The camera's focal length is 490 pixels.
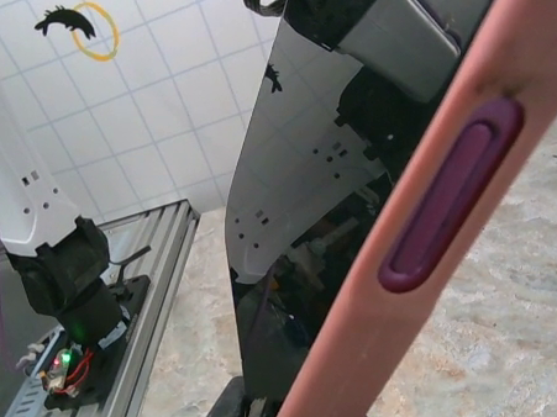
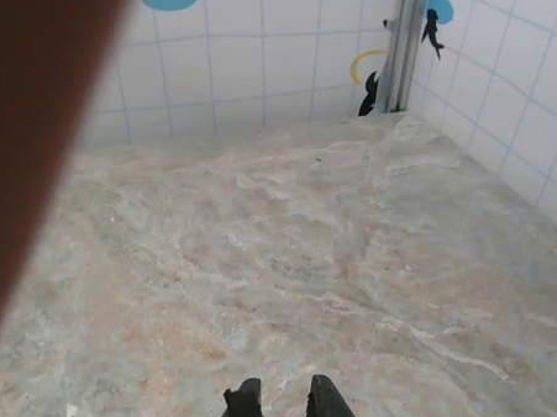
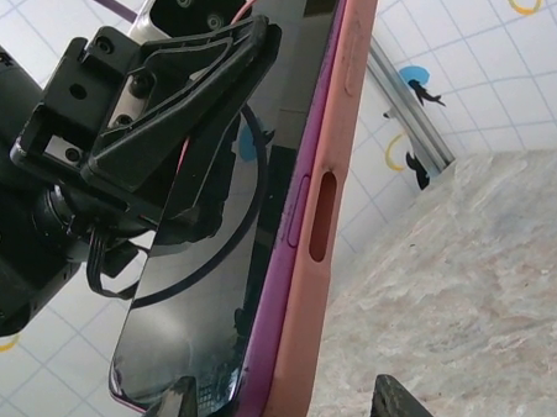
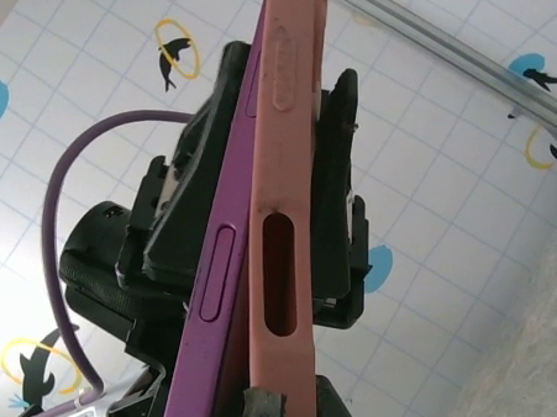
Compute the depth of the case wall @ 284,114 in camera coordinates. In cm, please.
9.2 cm
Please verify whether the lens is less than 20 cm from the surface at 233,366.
yep
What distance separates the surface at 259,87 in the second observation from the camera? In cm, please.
79.0 cm
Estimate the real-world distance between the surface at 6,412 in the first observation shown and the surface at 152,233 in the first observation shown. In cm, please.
32.9 cm
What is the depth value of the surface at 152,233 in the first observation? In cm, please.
76.0 cm
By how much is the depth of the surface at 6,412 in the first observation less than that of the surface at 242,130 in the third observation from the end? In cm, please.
25.7 cm
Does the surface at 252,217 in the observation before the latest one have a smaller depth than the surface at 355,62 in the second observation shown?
yep
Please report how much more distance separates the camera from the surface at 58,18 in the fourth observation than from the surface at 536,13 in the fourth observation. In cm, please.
16.9 cm
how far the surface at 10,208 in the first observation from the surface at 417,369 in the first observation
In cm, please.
37.9 cm
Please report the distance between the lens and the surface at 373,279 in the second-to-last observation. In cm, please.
70.7 cm
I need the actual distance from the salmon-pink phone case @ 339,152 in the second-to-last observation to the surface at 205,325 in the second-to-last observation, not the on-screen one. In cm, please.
5.1 cm
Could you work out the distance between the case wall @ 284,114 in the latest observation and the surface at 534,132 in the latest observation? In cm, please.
84.3 cm
